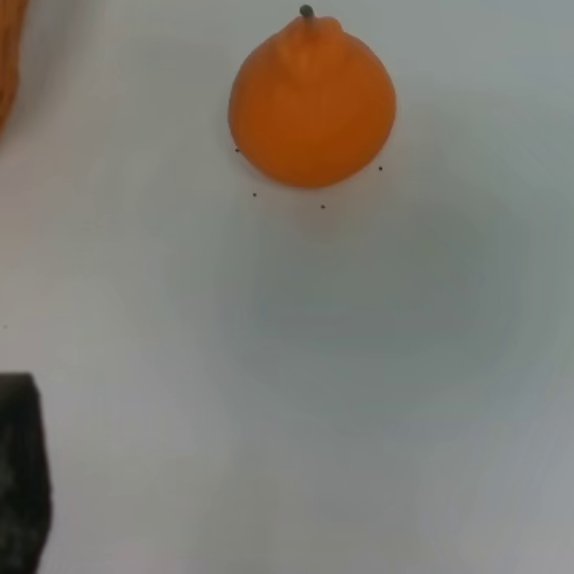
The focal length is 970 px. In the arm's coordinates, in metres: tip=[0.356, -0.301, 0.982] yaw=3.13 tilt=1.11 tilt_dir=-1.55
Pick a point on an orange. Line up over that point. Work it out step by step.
Orange: at (311, 105)
Spot straight below the gripper: below the picture
Offset right in the picture ≈ -0.048 m
Offset up in the picture ≈ 0.270 m
Picture right, in the arm's axes = (cos(yaw), sin(yaw)) = (cos(3.13), sin(3.13)) = (-1.000, 0.012)
Picture up, in the arm's axes = (-sin(yaw), cos(yaw)) = (-0.012, -1.000)
Move = offset right × picture right + offset up × picture up = -0.048 × (-1.000, 0.012) + 0.270 × (-0.012, -1.000) = (0.045, -0.271) m
New position = tip + move = (0.356, -0.301) + (0.045, -0.271) = (0.401, -0.572) m
Length of the move = √(0.045² + (-0.271)²) = 0.275 m
Lined up already (within 0.02 m)? 0.275 ≥ 0.02, so no
